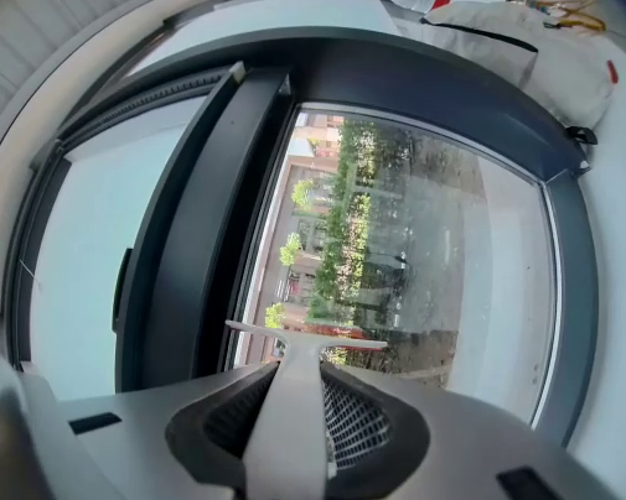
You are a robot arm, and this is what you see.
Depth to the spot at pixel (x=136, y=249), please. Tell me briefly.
Along the camera's viewing axis, the spot at pixel (x=136, y=249) is 141 mm out.

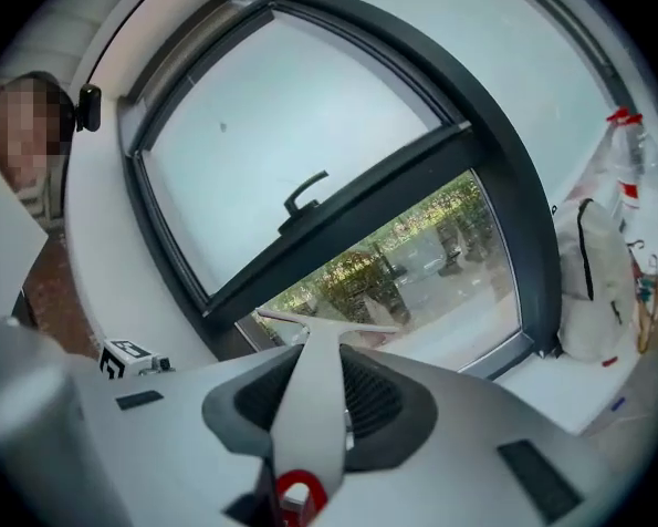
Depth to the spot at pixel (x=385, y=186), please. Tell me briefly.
Along the camera's viewing axis, the spot at pixel (x=385, y=186) is 303 mm out.

